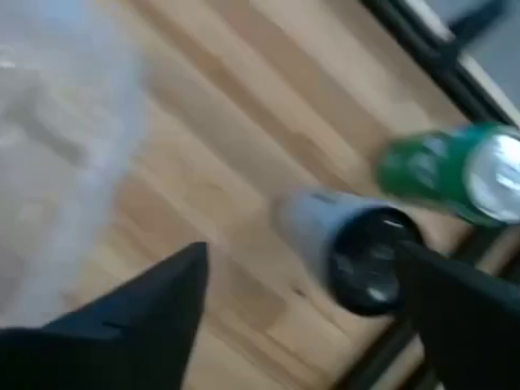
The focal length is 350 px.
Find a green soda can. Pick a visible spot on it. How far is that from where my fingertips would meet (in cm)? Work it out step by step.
Where the fingertips would meet: at (306, 256), depth ≈ 10.9 cm
Green soda can: at (472, 169), depth ≈ 20.8 cm
Ahead = object depth - fingertip depth = 20.8 - 10.9 = 9.9 cm
Right of the fingertips ≈ 10.8 cm
Down from the fingertips ≈ -3.4 cm
Distance = √(ahead² + right² + down²) = √(9.9² + 10.8² + (-3.4)²) = 15.0 cm
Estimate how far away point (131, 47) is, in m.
0.29
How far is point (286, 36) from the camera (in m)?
0.31
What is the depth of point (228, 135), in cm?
30.7
